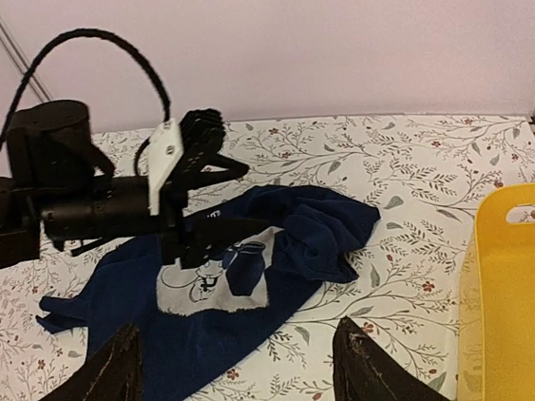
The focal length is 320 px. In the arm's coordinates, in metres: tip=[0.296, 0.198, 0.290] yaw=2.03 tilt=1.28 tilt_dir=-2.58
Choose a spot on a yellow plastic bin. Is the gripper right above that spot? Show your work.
Yellow plastic bin: at (498, 273)
Spot straight below the gripper: below the image
Offset right in the image ~ 0.240 m
Offset up in the image ~ 0.090 m
Image right, in the arm's axes = (cos(yaw), sin(yaw)) = (cos(2.03), sin(2.03)) = (-0.443, 0.896)
Image up, in the arm's axes = (-sin(yaw), cos(yaw)) = (-0.896, -0.443)
Move = offset right * image right + offset up * image up = 0.240 * (-0.443, 0.896) + 0.090 * (-0.896, -0.443) = (-0.187, 0.175) m
New position = tip + move = (0.296, 0.198) + (-0.187, 0.175) = (0.109, 0.373) m
Distance to move = sqrt((-0.187)**2 + 0.175**2) = 0.256 m
Lined up (within 0.02 m)? 0.256 >= 0.02, so no
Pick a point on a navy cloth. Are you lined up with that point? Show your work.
Navy cloth: at (191, 349)
Spot straight below the gripper: below the image
Offset right in the image ~ -0.153 m
Offset up in the image ~ 0.083 m
Image right, in the arm's axes = (cos(yaw), sin(yaw)) = (cos(2.03), sin(2.03)) = (-0.443, 0.896)
Image up, in the arm's axes = (-sin(yaw), cos(yaw)) = (-0.896, -0.443)
Move = offset right * image right + offset up * image up = -0.153 * (-0.443, 0.896) + 0.083 * (-0.896, -0.443) = (-0.007, -0.174) m
New position = tip + move = (0.296, 0.198) + (-0.007, -0.174) = (0.289, 0.024) m
Distance to move = sqrt((-0.007)**2 + (-0.174)**2) = 0.174 m
Lined up (within 0.02 m)? 0.174 >= 0.02, so no
